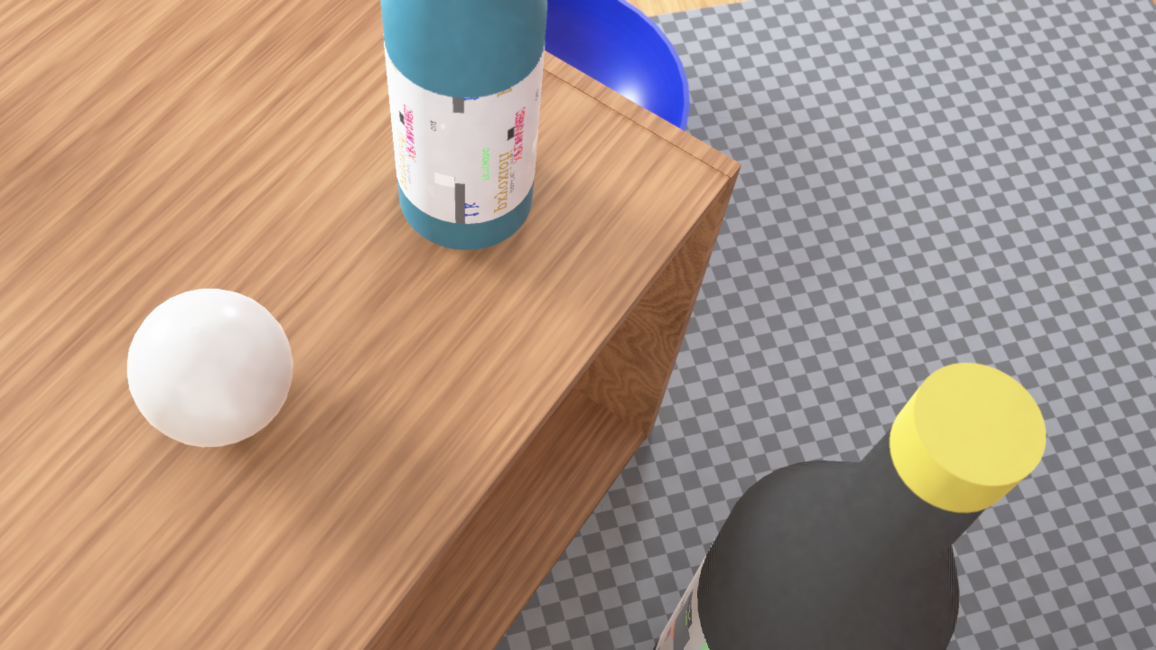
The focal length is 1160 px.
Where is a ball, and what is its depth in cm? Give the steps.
Location: (209, 367)
Edges: (127, 367), (292, 367)
Size in pixels = 292 − 127 = 165 px
Actual size ≈ 4.1 cm
Distance from the camera = focal length × actual size / size in pixels = 1160 × 4.1 / 165 = 28.8 cm
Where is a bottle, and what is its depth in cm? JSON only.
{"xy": [865, 530], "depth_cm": 29.7}
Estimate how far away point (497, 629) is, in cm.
52.2
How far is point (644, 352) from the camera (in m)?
0.512
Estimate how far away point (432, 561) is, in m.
0.317
